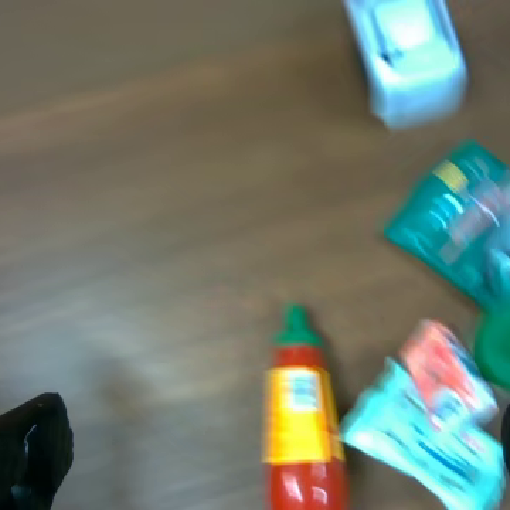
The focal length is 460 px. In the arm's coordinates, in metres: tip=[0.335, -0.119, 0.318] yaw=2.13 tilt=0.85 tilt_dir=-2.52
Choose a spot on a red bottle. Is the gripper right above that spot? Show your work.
Red bottle: at (303, 451)
Spot straight below the gripper: (318, 437)
Error right in the image ~ -0.011 m
Error up in the image ~ -0.010 m
Image right, in the arm's axes = (cos(yaw), sin(yaw)) = (cos(2.13), sin(2.13)) = (-0.531, 0.848)
Image up, in the arm's axes = (-sin(yaw), cos(yaw)) = (-0.848, -0.531)
Move = error right * image right + error up * image up = -0.011 * (-0.531, 0.848) + (-0.010) * (-0.848, -0.531) = (0.014, -0.004) m
Target = tip + move = (0.335, -0.119) + (0.014, -0.004) = (0.349, -0.123) m
Distance to move = sqrt(0.014**2 + (-0.004)**2) = 0.015 m
Lined up (within 0.02 m)? 0.015 < 0.02, so yes
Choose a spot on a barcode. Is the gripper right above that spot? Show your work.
Barcode: at (301, 388)
Spot straight below the gripper: (318, 437)
Error right in the image ~ -0.014 m
Error up in the image ~ 0.037 m
Image right, in the arm's axes = (cos(yaw), sin(yaw)) = (cos(2.13), sin(2.13)) = (-0.531, 0.848)
Image up, in the arm's axes = (-sin(yaw), cos(yaw)) = (-0.848, -0.531)
Move = error right * image right + error up * image up = -0.014 * (-0.531, 0.848) + 0.037 * (-0.848, -0.531) = (-0.024, -0.032) m
Target = tip + move = (0.335, -0.119) + (-0.024, -0.032) = (0.311, -0.151) m
Distance to move = sqrt((-0.024)**2 + (-0.032)**2) = 0.040 m
Lined up (within 0.02 m)? 0.040 >= 0.02, so no
